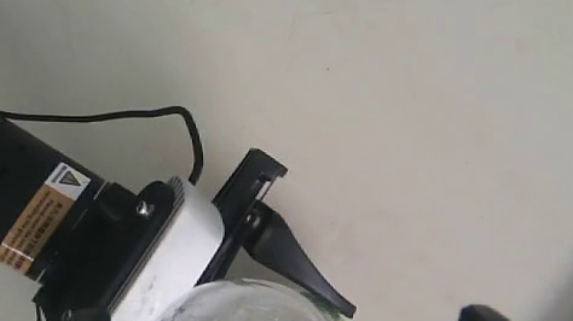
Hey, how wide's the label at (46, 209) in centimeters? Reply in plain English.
About 1.6 cm across.
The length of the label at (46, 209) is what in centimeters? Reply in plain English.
Roughly 5.2 cm.
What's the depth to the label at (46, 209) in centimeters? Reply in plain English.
It's about 26.3 cm away.
